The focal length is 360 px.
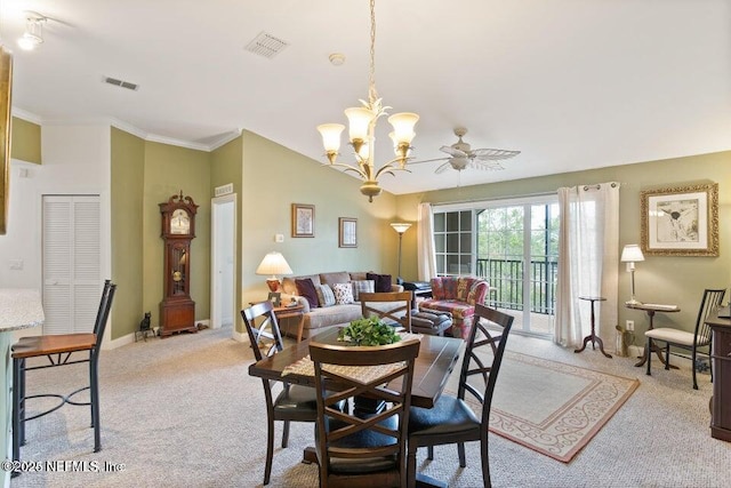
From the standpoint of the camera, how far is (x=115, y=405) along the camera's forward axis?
3037mm

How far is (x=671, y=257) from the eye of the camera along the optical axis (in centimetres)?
423

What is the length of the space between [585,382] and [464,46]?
339cm

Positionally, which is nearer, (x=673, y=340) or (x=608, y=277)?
(x=673, y=340)

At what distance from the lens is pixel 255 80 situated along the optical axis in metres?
3.68

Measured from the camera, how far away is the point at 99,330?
250 cm

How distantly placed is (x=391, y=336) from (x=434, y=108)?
273cm

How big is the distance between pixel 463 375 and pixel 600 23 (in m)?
2.56

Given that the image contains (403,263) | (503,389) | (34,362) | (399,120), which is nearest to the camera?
(399,120)

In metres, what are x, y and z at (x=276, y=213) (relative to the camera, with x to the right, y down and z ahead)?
(-1.35, -0.47, 5.41)

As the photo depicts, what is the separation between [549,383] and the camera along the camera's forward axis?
3.58 m

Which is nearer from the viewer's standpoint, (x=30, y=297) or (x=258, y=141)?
(x=30, y=297)

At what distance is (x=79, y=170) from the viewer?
468 cm

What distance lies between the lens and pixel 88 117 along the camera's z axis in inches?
181

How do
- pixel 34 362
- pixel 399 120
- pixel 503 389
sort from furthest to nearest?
1. pixel 34 362
2. pixel 503 389
3. pixel 399 120

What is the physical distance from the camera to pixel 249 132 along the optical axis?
5.09 metres

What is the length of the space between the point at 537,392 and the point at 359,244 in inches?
158

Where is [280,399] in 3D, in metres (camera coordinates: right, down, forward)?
(-0.50, 0.91, 2.09)

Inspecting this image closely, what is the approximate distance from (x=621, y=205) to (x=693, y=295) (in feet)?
4.21

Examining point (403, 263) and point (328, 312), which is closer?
point (328, 312)

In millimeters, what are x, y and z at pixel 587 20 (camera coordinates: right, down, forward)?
(1515, -1526, 2428)

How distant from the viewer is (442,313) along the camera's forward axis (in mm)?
5051

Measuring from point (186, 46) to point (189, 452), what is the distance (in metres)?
3.22
